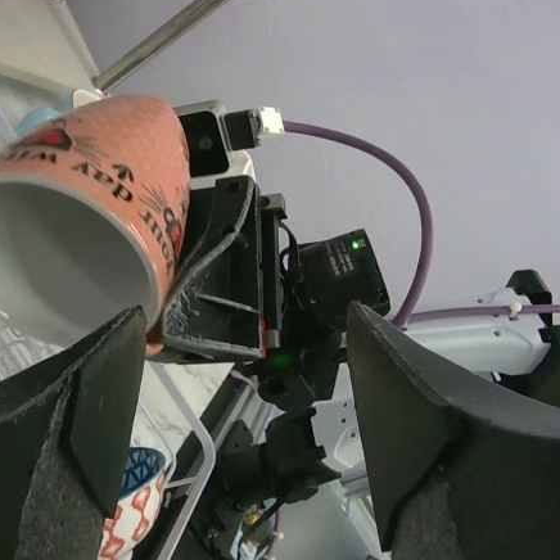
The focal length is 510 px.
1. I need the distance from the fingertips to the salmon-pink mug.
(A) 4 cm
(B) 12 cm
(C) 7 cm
(C) 7 cm
